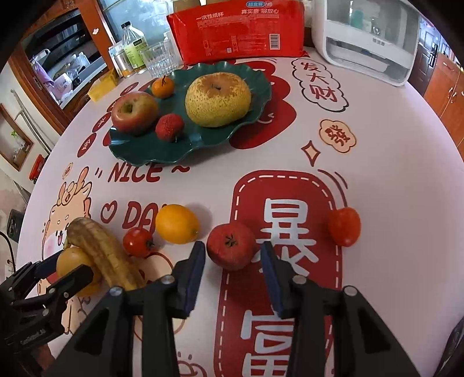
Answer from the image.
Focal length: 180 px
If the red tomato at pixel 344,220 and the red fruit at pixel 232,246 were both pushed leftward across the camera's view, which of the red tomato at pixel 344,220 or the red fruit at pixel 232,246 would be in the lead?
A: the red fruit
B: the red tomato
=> A: the red fruit
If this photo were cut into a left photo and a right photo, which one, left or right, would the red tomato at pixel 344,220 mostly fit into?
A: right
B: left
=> A: right
